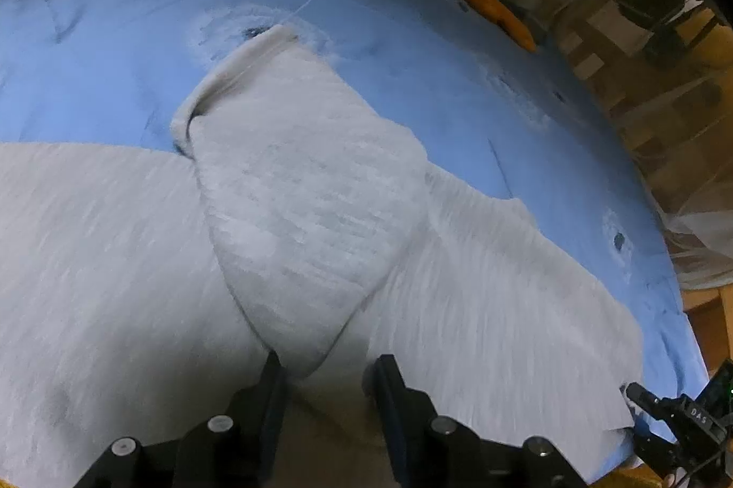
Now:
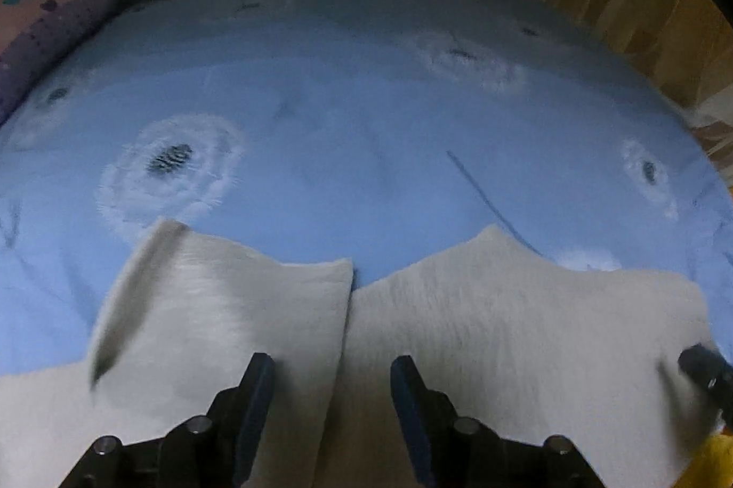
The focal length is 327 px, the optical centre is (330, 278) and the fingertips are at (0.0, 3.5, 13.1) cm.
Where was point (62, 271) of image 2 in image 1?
[125, 71]
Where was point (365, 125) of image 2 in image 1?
[432, 91]
